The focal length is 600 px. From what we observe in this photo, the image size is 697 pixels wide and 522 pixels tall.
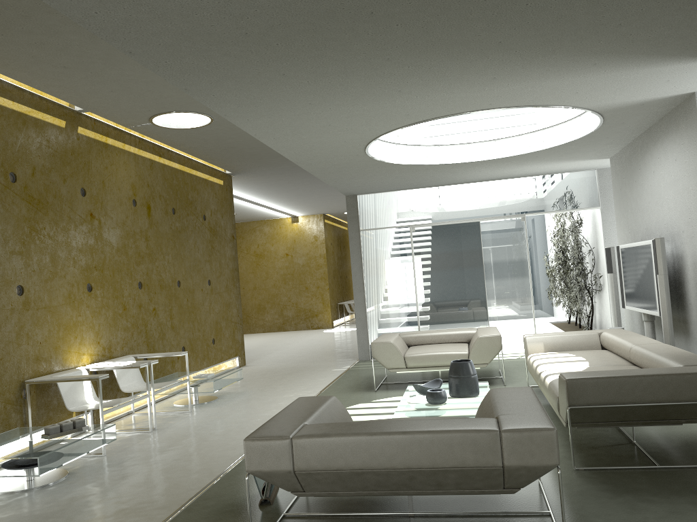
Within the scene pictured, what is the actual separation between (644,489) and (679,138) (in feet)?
12.1

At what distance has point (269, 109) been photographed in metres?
4.77

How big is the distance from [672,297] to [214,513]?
5.11 m

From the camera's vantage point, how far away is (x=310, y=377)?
844 centimetres

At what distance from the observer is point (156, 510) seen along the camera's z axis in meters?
3.68

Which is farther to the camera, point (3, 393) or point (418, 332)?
point (418, 332)

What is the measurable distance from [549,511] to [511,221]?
21.8ft

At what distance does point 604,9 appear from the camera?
3.39m

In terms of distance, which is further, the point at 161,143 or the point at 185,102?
the point at 161,143

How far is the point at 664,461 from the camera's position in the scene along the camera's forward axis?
3.81 meters

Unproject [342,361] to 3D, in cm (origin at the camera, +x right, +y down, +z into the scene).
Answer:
(-11, 165, 990)

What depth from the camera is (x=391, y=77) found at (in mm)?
4231

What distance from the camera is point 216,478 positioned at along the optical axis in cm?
419

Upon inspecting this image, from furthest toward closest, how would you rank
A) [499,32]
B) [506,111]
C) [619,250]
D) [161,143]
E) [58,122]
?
[161,143] → [619,250] → [506,111] → [58,122] → [499,32]

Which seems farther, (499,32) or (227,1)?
(499,32)

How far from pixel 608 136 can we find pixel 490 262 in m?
3.02

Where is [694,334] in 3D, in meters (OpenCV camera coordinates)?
(3.30, 0.70, 5.76)

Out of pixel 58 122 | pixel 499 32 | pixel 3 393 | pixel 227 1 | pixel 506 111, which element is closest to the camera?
pixel 227 1

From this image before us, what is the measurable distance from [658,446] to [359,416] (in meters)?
2.60

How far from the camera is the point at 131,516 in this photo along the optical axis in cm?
360

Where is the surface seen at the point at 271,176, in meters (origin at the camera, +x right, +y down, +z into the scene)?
(-1.39, -1.53, 10.88)

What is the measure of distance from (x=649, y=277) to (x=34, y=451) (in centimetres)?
582

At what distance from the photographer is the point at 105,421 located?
6369 millimetres
